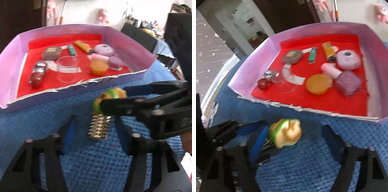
(1) how far away is the toy near (286, 134) from the camera in this shot
Use cm. Digits only.
Solution: 10.1
(2) Find the real distance, not the image one, between the spot at pixel (329, 73) and the toy near (286, 134). Use cm. Digits only.
Solution: 11.9
(3) Does the spot at pixel (315, 126) fall at a range of less than 20 centimetres from the camera? Return a boolean.
Solution: True
(4) The spot at pixel (342, 127) is how far from the camera, in cm? Digits only.
Solution: 10.5
(5) At what distance from the camera does the spot at pixel (330, 41) appear, in cm? Digits only.
Solution: 20.5
(6) What's the as-the-crow-flies distance from the spot at pixel (337, 151) to the spot at pixel (342, 127), in cm? Digits only.
Solution: 5.2
